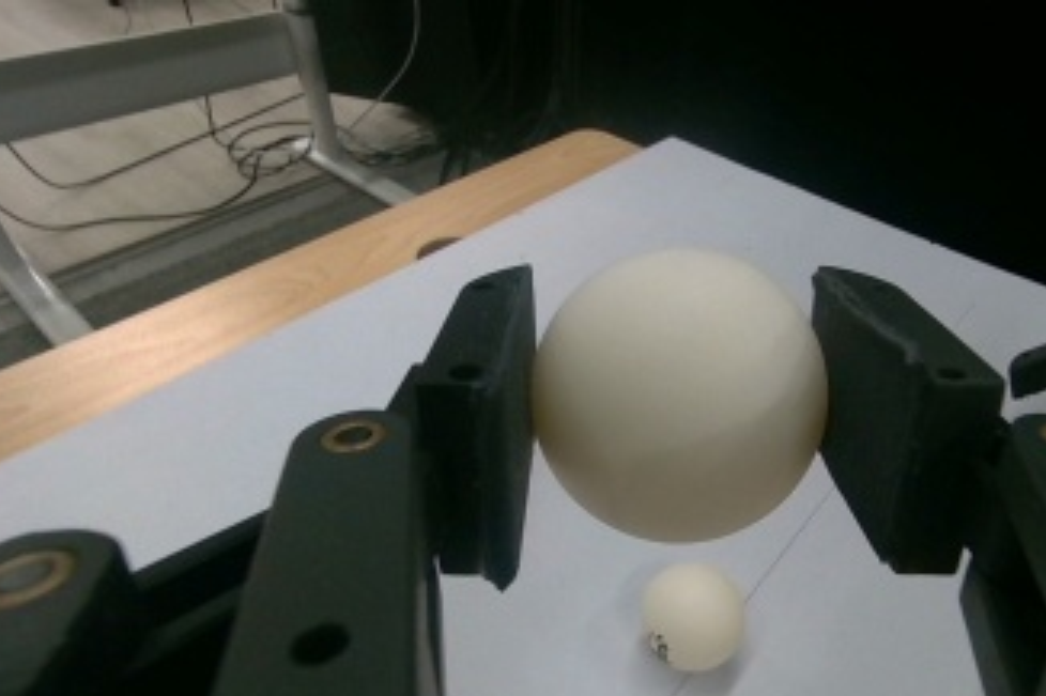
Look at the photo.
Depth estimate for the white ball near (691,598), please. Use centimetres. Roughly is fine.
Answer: 25
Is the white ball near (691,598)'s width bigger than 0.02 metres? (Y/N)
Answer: Y
